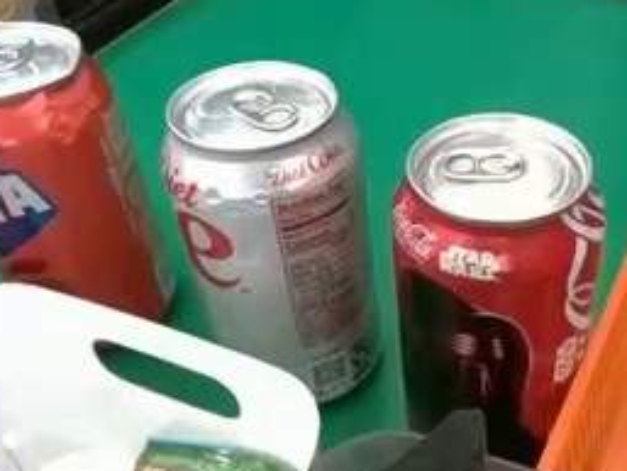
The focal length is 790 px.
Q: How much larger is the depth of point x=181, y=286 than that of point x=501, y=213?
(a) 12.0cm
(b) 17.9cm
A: (b)
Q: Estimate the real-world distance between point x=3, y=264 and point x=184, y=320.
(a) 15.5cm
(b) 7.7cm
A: (b)
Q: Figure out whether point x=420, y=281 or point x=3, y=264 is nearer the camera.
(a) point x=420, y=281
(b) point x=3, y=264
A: (a)
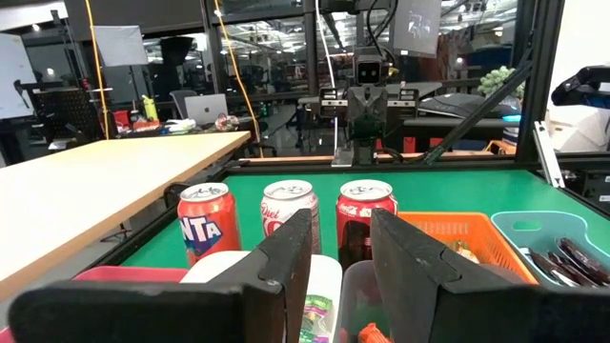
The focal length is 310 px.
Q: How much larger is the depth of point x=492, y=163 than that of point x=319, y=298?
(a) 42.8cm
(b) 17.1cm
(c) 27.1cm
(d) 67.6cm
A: (a)
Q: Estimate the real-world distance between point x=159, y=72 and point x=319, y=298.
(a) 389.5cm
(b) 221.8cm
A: (a)
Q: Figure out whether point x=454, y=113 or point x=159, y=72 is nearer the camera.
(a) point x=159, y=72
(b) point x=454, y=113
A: (b)
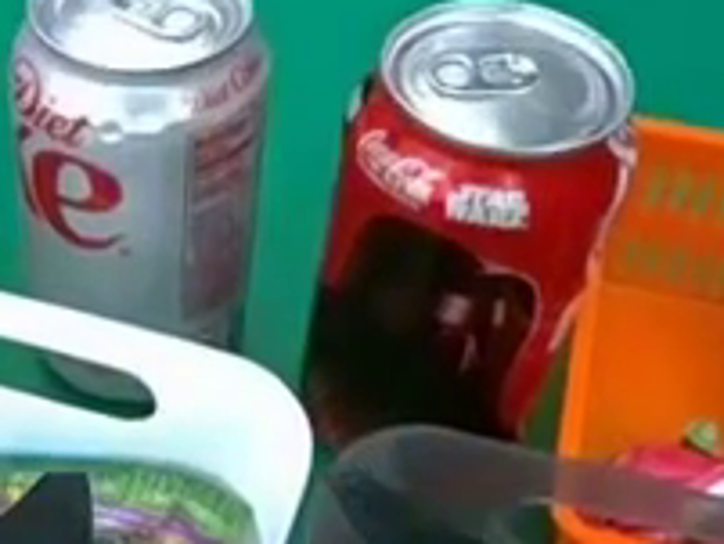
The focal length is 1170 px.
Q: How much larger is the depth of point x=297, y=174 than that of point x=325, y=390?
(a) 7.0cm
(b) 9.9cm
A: (b)
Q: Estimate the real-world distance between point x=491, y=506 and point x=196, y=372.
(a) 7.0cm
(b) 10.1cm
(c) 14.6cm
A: (a)
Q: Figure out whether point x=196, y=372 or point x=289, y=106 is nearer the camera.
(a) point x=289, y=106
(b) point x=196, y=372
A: (b)
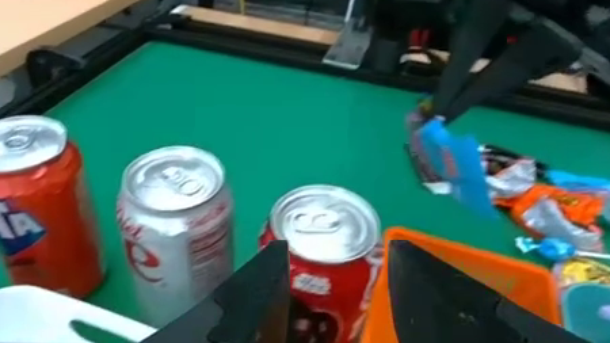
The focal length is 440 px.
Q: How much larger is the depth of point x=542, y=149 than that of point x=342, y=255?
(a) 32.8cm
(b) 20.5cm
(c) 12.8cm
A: (a)
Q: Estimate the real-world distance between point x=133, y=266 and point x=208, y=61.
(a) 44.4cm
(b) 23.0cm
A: (a)
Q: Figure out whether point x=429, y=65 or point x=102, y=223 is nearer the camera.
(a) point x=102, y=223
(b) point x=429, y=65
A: (a)
